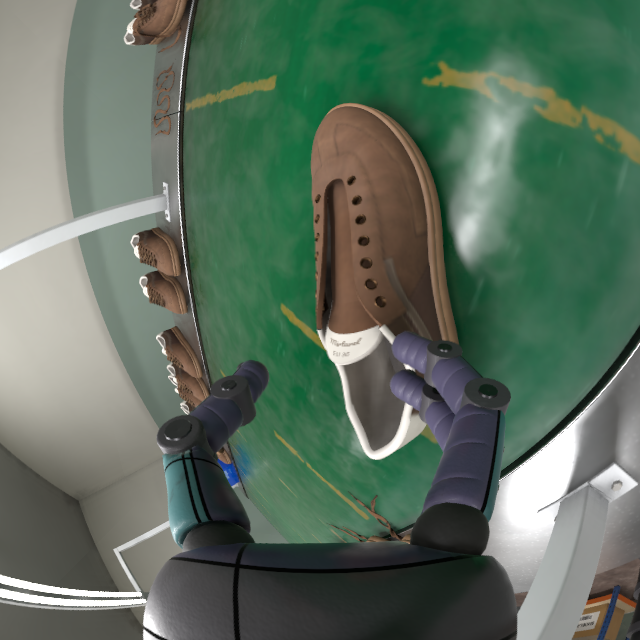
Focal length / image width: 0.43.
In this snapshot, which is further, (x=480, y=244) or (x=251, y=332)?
(x=251, y=332)

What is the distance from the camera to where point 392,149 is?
0.141 metres

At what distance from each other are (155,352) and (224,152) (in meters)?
2.263

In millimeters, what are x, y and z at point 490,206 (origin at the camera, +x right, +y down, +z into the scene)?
(107, -71, 140)

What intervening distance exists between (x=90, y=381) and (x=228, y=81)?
243.1 cm

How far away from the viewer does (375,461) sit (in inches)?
13.08

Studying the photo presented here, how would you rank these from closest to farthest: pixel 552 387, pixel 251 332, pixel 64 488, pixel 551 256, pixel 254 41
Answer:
pixel 551 256
pixel 552 387
pixel 254 41
pixel 251 332
pixel 64 488

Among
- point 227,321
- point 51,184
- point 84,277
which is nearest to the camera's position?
point 227,321

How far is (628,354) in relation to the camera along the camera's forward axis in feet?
0.296

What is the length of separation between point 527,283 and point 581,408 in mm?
100

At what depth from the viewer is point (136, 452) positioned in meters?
2.426

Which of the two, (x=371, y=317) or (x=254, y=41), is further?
(x=254, y=41)

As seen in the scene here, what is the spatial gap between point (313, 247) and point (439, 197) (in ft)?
0.460

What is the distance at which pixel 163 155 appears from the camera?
1.630ft

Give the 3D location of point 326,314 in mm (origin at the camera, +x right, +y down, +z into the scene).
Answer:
(4, -4, 186)

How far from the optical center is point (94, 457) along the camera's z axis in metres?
1.974

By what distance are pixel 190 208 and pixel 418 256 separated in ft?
1.606

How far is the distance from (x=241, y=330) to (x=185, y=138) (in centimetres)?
39.2

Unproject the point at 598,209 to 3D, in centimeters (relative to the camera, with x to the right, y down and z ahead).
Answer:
(15.6, -6.2, 8.8)

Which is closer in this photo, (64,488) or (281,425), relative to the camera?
(281,425)

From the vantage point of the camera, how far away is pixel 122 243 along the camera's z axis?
1.464 metres

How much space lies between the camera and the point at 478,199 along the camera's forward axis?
0.144m

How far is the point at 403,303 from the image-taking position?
14.5cm
